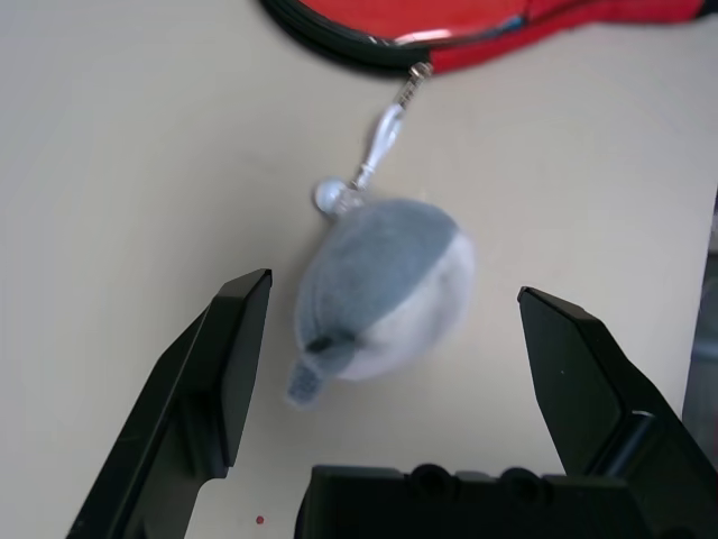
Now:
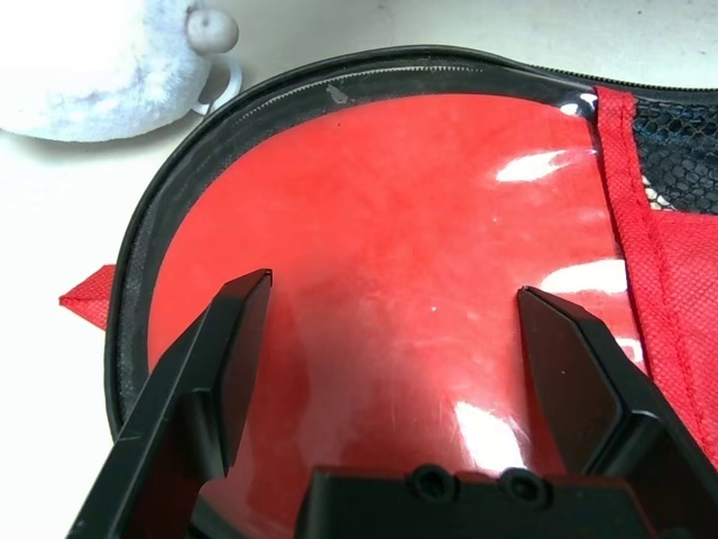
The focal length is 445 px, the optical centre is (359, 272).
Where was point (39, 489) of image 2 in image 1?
[218, 59]
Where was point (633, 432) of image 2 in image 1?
on the gripper
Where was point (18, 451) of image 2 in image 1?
[202, 42]
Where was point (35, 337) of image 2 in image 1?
out of view
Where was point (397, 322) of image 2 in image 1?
out of view
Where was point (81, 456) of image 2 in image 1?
[238, 43]
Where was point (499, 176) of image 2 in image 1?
out of view
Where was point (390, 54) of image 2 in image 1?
out of view
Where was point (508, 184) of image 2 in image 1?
out of view
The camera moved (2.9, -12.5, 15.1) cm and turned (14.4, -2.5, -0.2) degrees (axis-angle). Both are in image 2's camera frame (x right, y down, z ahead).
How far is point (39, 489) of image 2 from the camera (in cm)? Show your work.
Match in image 1: (218, 59)
Lens distortion: small
Without the rotation = (218, 59) rotated by (-14.4, 2.5, 0.2) degrees = (250, 185)
Shift in y = 185 - 489 = -304 px
Pixels from centre = 185 - 272 = -87 px
Depth = (focal length * move down - pixels from centre * move ahead) / shift = (445 * (-12.5) - (-87) * 15.1) / (-304) = (-5562.5 - (-1313.7)) / (-304) = -4248.8 / (-304) = 14.0 cm
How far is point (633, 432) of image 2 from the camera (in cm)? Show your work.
Match in image 1: it moves with the camera, so can't triangulate
Depth by eye ~ 7.9 cm
